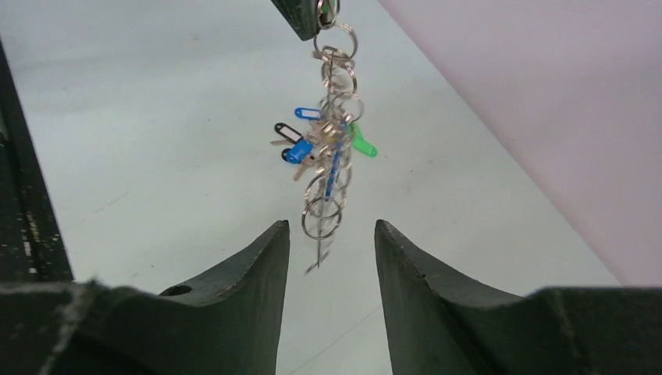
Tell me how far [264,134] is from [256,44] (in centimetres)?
19.9

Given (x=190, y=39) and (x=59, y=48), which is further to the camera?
(x=190, y=39)

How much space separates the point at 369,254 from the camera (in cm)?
44.1

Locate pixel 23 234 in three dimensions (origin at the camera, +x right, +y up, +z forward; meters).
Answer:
(-0.306, -0.045, 0.328)

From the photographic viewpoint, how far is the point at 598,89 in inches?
20.35

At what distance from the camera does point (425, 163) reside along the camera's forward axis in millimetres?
564

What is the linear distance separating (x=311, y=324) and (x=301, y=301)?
28 millimetres

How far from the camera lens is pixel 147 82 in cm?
46.9

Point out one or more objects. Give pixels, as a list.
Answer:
- keyring [332,156]

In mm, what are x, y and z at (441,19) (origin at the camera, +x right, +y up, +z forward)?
(223, 352, 691)

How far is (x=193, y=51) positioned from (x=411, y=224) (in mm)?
432

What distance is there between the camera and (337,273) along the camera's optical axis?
1.357ft

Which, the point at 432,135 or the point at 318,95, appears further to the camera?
the point at 432,135

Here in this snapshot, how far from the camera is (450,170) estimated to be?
0.575 meters

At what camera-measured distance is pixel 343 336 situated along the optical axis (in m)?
0.377

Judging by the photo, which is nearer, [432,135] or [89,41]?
[89,41]

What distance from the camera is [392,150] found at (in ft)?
1.821

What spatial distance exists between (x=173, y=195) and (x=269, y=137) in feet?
0.510
